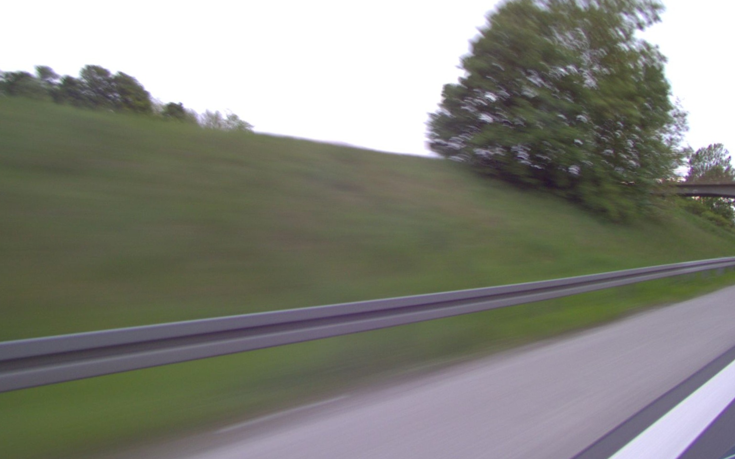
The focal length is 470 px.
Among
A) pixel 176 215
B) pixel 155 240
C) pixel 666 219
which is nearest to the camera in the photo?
pixel 155 240

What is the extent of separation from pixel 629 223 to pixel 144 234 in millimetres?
26368

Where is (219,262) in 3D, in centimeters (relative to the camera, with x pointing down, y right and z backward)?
(59, -273, -856)

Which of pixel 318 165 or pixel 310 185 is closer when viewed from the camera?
pixel 310 185

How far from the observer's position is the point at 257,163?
43.8ft

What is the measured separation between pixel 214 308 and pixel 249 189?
473 cm

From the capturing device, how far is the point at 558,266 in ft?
48.1

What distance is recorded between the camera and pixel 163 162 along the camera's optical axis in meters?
10.9

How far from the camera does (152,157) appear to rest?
10559 mm

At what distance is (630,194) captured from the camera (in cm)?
2992

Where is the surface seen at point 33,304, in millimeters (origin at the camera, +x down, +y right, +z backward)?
(959, -4428, -6048)

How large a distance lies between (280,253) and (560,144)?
19.1 m

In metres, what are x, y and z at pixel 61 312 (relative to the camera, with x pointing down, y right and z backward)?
(1.08, -4.15, -6.21)

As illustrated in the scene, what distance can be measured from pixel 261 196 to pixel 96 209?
3.65 metres

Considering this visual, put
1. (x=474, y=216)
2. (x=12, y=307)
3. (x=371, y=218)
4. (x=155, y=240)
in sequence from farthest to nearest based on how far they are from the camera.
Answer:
(x=474, y=216)
(x=371, y=218)
(x=155, y=240)
(x=12, y=307)

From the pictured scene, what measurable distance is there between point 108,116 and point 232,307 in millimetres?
8264

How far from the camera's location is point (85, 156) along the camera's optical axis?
9.31 meters

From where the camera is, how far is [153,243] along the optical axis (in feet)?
26.5

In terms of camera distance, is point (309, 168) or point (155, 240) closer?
point (155, 240)

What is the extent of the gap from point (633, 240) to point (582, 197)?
4.09 metres

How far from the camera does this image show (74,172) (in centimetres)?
913

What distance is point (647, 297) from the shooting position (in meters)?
10.9

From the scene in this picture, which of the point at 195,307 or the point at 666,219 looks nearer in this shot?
the point at 195,307
